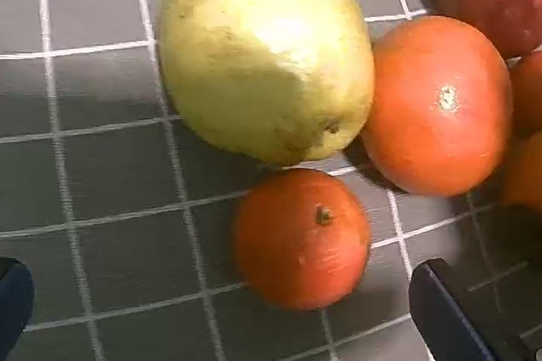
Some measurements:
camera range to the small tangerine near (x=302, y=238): 12.5 centimeters
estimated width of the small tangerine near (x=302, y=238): 4.2 centimeters
